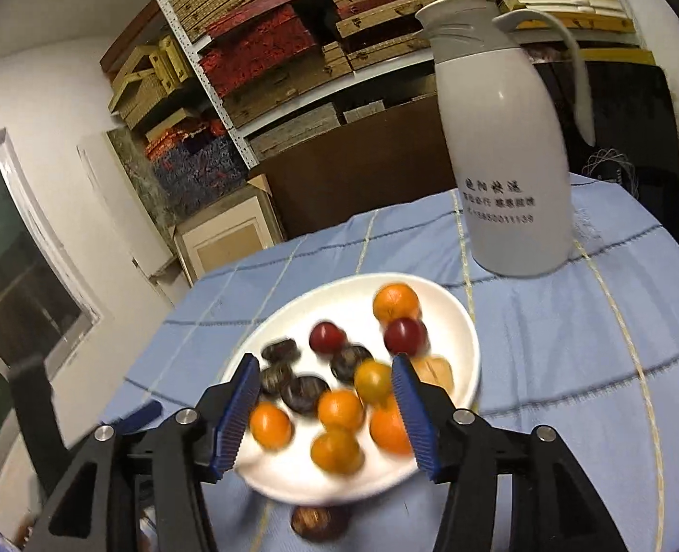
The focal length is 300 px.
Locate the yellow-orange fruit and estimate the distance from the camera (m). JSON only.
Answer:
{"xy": [373, 383], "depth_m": 0.218}

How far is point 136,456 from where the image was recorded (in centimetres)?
5.7

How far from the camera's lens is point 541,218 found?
23.7 cm

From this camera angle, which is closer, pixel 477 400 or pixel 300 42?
pixel 477 400

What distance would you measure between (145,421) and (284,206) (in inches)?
42.43

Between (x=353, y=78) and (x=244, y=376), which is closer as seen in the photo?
(x=244, y=376)

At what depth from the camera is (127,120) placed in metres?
1.122

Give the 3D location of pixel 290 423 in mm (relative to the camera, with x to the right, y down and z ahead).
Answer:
(-43, 129, 234)

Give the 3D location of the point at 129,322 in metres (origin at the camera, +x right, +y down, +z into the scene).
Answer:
(-1.006, 0.217, 1.148)

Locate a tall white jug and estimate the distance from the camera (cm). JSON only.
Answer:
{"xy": [507, 150], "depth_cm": 21.7}

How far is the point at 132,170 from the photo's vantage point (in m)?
1.210

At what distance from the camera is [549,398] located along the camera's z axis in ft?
0.562

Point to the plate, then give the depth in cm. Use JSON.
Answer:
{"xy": [464, 337], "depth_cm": 22.7}

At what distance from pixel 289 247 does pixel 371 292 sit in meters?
0.310

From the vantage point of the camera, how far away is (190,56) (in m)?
0.876

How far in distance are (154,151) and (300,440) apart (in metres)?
1.640

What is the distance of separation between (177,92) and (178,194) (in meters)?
0.557

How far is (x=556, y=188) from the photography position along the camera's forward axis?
0.223 m

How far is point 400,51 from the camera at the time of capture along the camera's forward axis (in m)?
0.788

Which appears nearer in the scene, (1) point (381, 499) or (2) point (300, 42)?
(1) point (381, 499)

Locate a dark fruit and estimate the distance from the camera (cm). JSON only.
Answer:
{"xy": [318, 522], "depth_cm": 14.6}
